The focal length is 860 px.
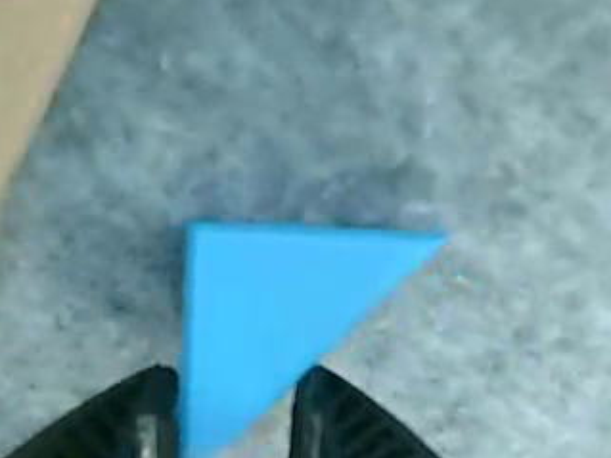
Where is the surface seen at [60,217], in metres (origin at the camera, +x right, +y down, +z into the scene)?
(-0.034, -0.002, 0.117)

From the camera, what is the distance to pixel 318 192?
117 mm

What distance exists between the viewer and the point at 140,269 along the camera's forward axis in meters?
0.12

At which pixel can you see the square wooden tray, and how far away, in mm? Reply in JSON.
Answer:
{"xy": [45, 54], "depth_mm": 100}

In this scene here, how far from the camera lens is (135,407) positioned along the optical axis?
0.11 meters

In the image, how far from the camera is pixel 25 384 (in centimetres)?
12.8

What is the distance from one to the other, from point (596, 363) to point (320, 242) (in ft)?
0.16

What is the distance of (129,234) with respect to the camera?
119 millimetres

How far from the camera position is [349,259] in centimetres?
10.9

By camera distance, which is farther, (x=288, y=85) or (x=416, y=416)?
(x=416, y=416)

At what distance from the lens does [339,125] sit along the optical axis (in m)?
0.11

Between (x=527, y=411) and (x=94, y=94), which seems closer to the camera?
(x=94, y=94)

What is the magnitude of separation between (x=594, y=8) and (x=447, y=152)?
0.02m

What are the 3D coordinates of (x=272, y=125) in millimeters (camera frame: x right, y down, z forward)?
(-4, -14, 113)

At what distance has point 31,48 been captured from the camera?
100 mm

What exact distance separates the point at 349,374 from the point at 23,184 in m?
0.06

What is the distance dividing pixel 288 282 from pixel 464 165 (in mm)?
29

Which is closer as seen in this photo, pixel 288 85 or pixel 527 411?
pixel 288 85
